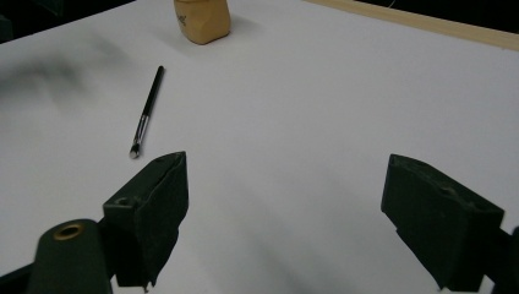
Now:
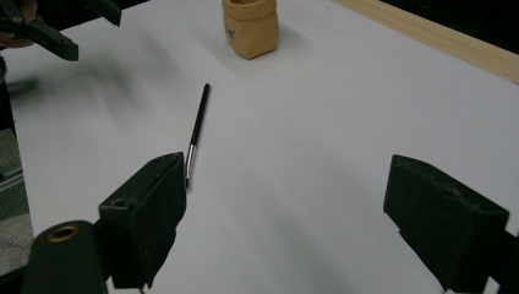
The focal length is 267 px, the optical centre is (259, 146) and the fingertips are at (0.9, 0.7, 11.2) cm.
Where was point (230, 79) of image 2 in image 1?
[184, 61]
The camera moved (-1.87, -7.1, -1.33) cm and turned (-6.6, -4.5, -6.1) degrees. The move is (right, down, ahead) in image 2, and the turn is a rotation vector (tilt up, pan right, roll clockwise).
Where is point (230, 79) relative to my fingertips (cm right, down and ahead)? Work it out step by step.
In image 1: (184, 61)
Lens distortion: small
Corrected for the turn = (184, 61) rotated by (6.6, 4.5, 6.1) degrees = (215, 21)
Parallax in y = 21 − 79 = -58 px
Pixels from centre = 21 − 146 = -125 px
Depth = (focal length × move down − pixels from centre × move ahead) / parallax = (267 × (-7.1) − (-125) × (-1.33)) / (-58) = (-1895.7 − 166.25) / (-58) = -2061.95 / (-58) = 35.6 cm
Right of the camera ≈ -3.8 cm
Down from the camera ≈ -9.1 cm
Offset = (right, down, depth) − fingertips = (-3.8, -9.1, 35.6) − (0.9, 0.7, 11.2) = (-4.7, -9.8, 24.4) cm
Would closing now pinch that exact spot? no
